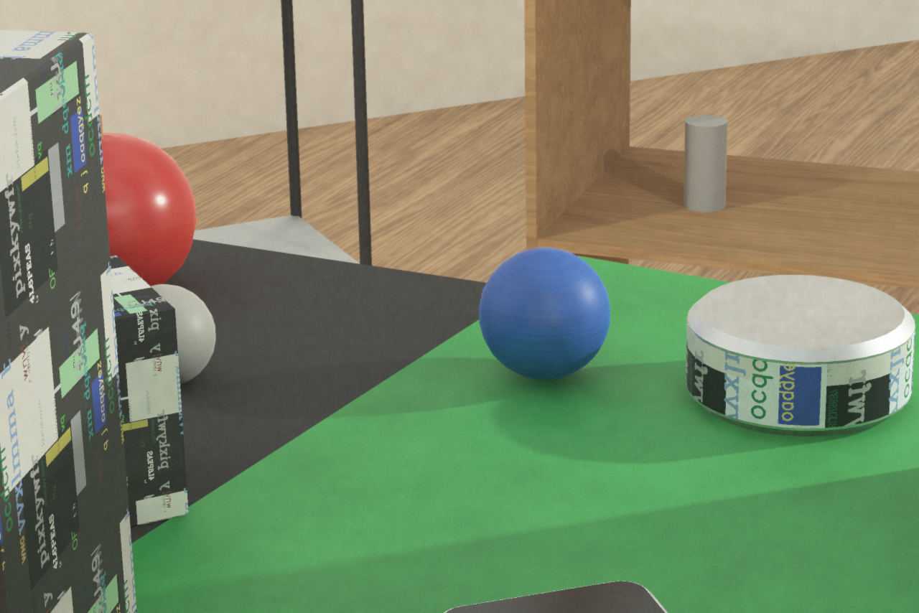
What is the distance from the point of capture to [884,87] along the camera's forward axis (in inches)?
140.75

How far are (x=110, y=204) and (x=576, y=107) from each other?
1.13 meters

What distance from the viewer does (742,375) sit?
2.753 feet

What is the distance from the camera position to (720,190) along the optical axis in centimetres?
202.8

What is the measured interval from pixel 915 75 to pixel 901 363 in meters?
2.87

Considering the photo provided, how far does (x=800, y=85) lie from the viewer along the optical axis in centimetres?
359.9

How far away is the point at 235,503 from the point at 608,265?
278 millimetres

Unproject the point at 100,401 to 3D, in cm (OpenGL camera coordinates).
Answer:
(-8.1, -2.1, -51.9)

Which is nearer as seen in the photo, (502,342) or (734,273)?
(502,342)

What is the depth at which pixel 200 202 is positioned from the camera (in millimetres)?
3099

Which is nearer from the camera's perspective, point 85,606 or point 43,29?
point 85,606

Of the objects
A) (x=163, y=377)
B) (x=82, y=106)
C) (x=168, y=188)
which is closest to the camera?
(x=82, y=106)

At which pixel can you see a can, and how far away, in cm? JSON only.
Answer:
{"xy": [800, 354], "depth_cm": 83.0}

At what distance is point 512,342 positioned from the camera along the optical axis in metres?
0.87

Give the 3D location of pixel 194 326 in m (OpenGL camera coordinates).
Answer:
(-0.101, -0.008, -0.880)

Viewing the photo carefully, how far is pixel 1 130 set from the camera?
455 mm

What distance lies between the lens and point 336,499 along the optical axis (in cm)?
80.0

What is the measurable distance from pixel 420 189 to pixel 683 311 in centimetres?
218.1
